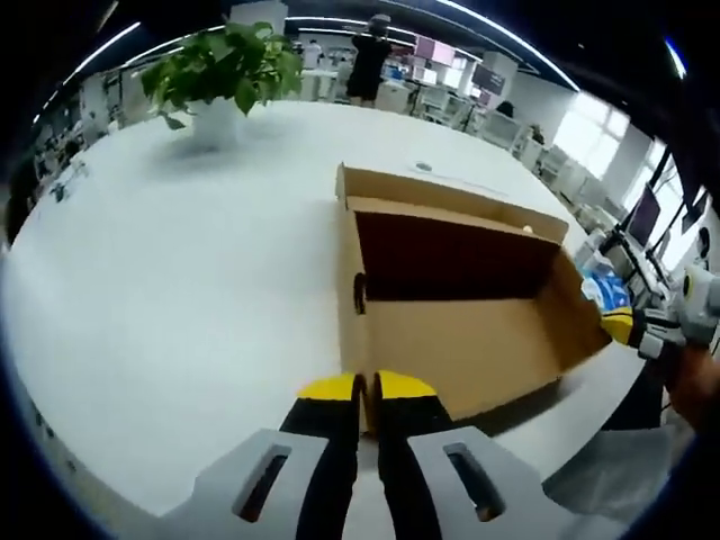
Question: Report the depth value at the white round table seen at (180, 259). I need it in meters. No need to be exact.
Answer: Its depth is about 0.22 meters.

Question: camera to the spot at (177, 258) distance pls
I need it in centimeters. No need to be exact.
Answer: That's 21 centimeters.

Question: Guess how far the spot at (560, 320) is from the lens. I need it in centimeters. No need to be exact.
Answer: The camera is 24 centimeters from the spot at (560, 320).

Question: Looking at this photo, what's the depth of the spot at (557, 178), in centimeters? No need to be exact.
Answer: The camera is 328 centimeters from the spot at (557, 178).

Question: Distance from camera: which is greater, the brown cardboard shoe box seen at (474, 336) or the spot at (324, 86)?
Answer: The spot at (324, 86) is the more distant one.

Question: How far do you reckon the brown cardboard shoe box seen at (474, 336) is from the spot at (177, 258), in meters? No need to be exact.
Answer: That's roughly 0.35 meters.

